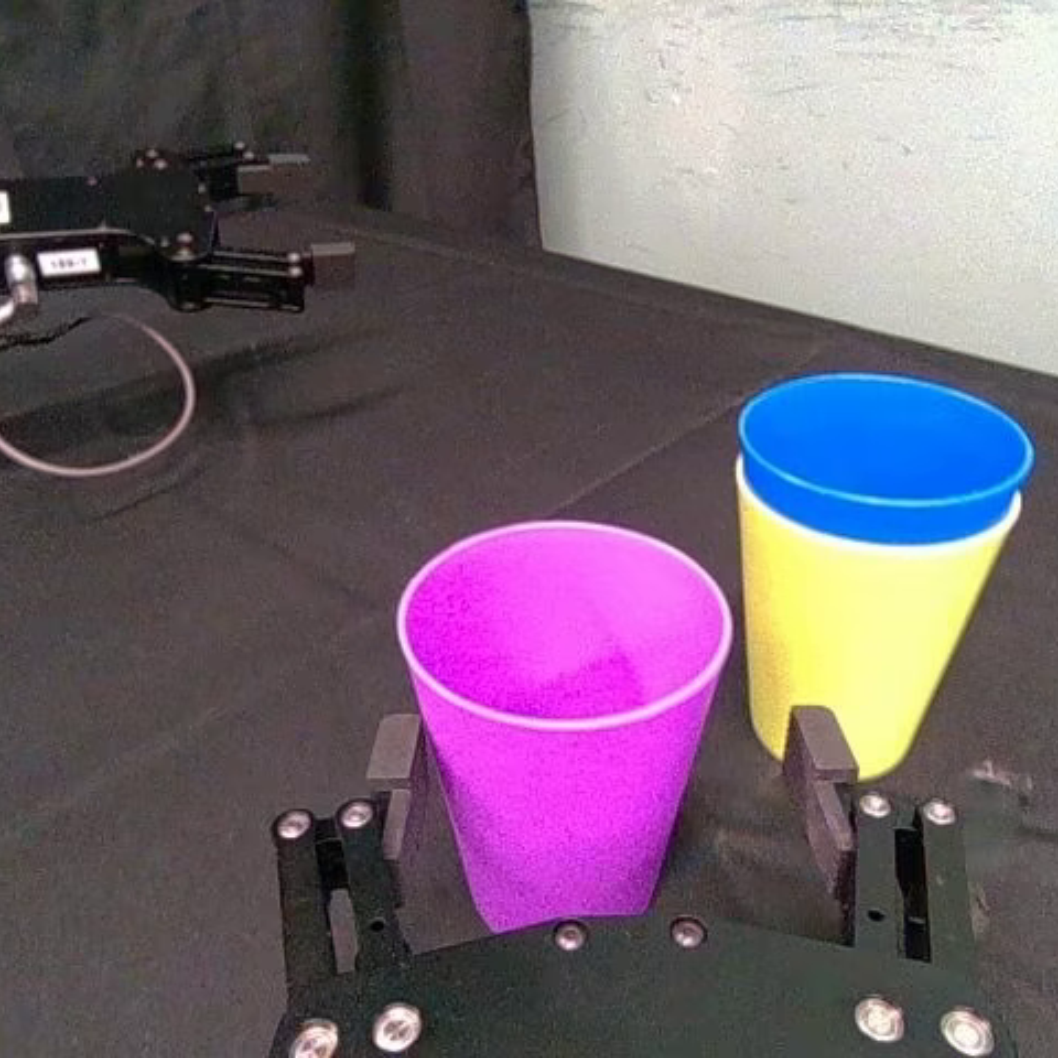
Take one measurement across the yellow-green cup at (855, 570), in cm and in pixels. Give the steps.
Physical size ≈ 5.5 cm
Edge pixels: (738, 539), (977, 603)
Apparent size = √((977 - 738)² + (603 - 539)²) = 247 px
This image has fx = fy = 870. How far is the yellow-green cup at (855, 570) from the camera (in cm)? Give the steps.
Distance from the camera = focal length × physical size / apparent size = 870 × 5.5 / 247 = 19.4 cm
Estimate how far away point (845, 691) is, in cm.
21.0
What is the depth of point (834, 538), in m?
0.18
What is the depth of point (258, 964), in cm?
19.8
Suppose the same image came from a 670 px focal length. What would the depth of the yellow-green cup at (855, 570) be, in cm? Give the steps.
Distance from the camera = focal length × physical size / apparent size = 670 × 5.5 / 247 = 14.9 cm
